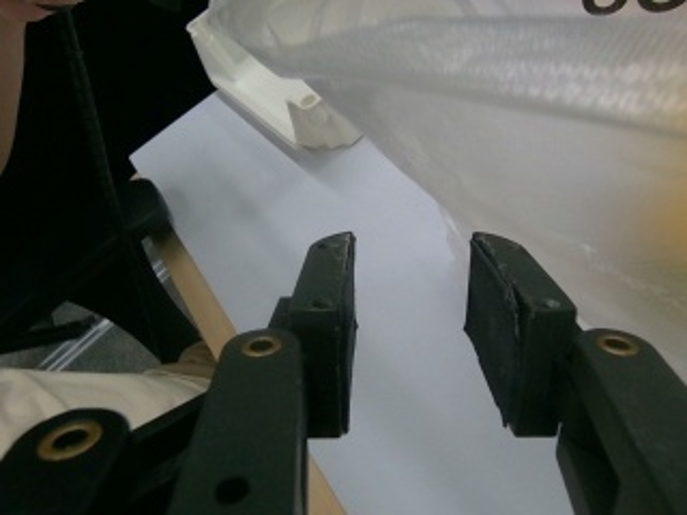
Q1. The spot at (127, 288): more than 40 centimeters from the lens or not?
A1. Yes.

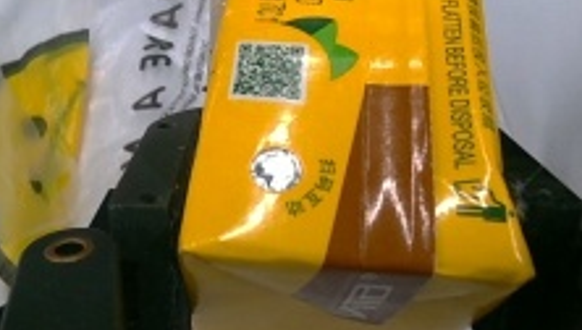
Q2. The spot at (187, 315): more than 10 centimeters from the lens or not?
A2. No.

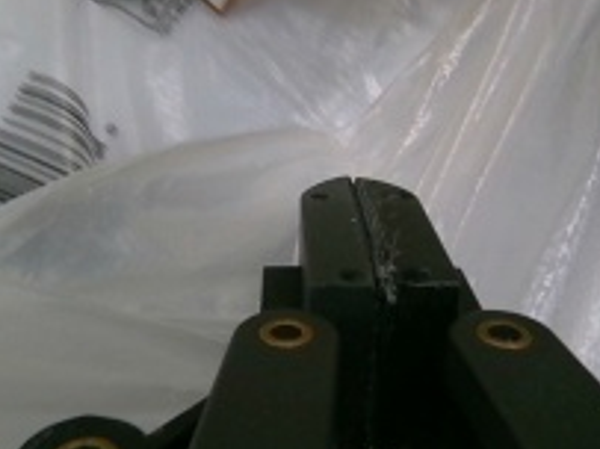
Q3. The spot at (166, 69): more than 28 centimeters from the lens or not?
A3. No.

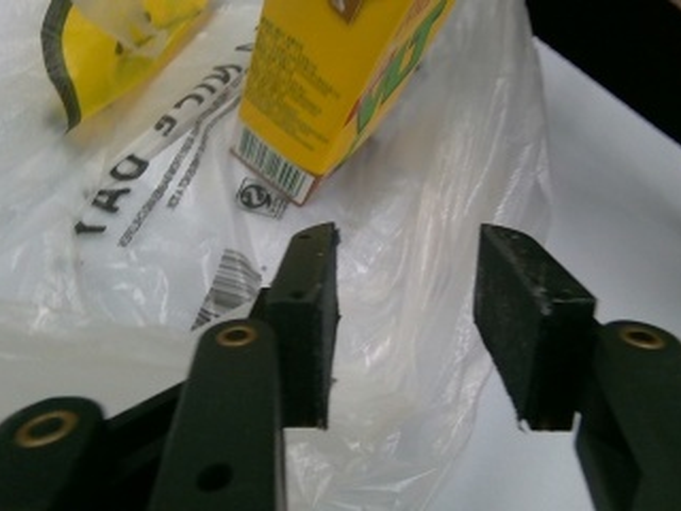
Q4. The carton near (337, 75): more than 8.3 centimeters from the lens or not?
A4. Yes.

